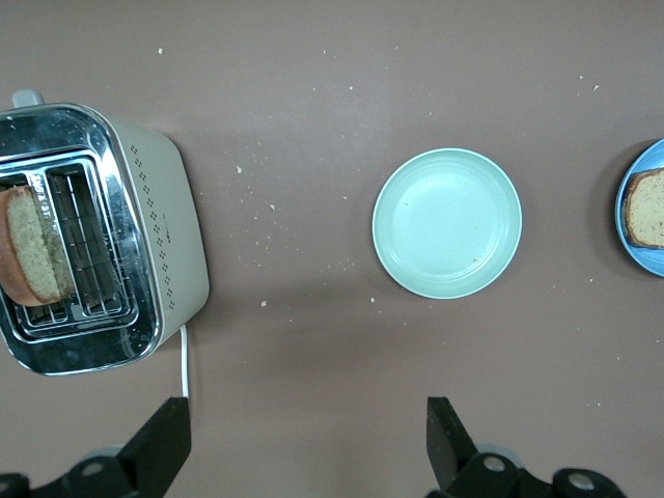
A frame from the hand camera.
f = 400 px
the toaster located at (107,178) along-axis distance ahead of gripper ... 0.202 m
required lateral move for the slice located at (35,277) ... left
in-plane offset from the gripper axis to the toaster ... 0.194 m to the left and 0.111 m up
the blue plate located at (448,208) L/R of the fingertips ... right
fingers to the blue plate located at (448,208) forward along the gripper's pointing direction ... 0.388 m
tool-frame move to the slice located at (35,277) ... 0.245 m to the left, 0.026 m up and 0.178 m forward
